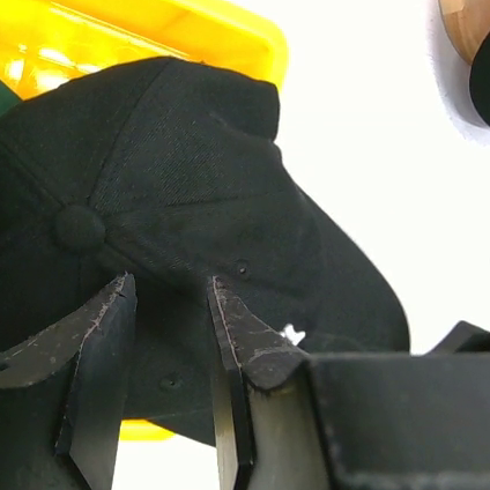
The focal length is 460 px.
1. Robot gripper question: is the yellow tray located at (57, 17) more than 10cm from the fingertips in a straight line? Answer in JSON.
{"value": true}
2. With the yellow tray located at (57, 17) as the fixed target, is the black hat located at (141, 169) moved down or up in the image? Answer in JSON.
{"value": "up"}
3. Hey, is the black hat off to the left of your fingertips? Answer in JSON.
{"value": true}
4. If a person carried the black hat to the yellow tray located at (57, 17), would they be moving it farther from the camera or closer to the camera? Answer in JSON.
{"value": "farther"}
